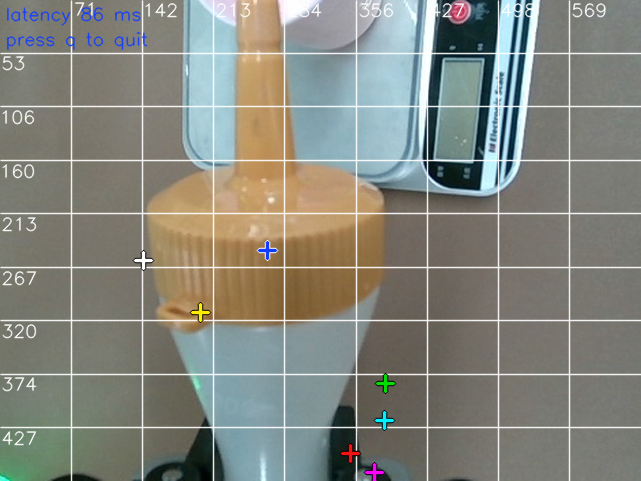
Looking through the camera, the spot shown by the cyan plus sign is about 34.8 centimeters away.
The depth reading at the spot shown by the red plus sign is 12.9 centimeters.
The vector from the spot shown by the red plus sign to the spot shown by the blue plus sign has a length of 6.4 centimeters.
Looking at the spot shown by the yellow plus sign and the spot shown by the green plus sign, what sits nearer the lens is the spot shown by the yellow plus sign.
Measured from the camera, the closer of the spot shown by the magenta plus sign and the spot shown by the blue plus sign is the spot shown by the blue plus sign.
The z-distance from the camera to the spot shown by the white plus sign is 40.3 centimeters.
